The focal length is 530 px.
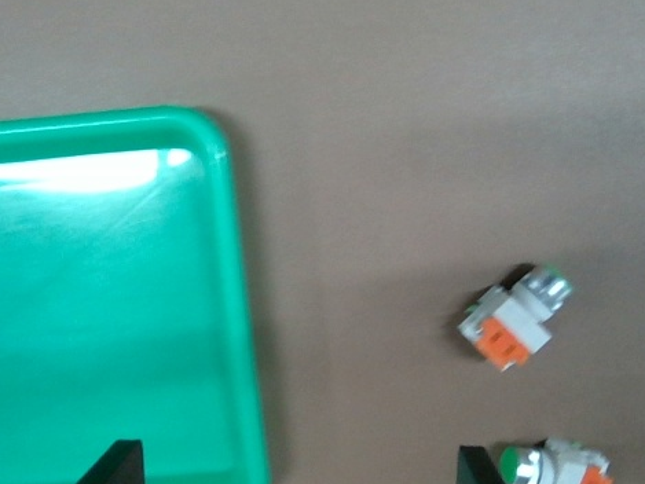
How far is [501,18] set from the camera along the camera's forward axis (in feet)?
0.983

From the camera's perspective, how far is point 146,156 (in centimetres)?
31.3

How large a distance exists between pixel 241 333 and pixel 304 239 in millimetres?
67

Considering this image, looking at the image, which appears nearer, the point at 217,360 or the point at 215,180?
the point at 215,180

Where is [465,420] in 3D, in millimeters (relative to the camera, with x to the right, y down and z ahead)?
(95, 119, 345)

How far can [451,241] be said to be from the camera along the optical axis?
0.323 m

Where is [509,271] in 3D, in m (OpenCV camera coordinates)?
(0.116, 0.019, 0.326)

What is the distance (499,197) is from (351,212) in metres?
0.089

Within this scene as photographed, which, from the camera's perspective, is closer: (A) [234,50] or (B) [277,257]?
(A) [234,50]

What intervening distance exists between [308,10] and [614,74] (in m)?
0.177

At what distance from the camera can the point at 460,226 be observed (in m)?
0.321

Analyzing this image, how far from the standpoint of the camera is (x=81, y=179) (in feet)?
1.036

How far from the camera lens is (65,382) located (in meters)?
0.338

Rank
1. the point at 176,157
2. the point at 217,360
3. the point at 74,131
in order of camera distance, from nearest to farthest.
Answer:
the point at 74,131 < the point at 176,157 < the point at 217,360

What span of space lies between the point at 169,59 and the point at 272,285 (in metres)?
0.141

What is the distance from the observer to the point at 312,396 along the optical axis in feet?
1.119

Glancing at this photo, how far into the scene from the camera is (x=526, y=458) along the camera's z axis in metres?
0.327
